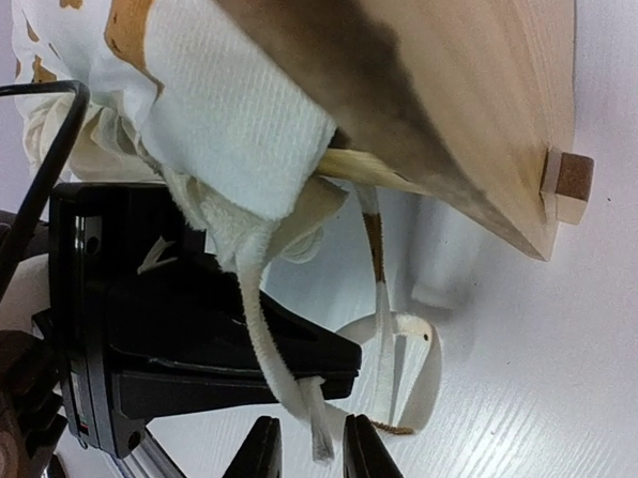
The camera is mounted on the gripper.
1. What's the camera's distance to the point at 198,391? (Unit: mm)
102
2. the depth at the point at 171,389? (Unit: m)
0.100
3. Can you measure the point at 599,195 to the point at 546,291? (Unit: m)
0.048
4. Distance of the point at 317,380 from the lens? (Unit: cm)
10.6
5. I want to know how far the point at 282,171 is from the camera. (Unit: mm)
73
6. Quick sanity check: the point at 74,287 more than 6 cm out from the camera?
Yes.
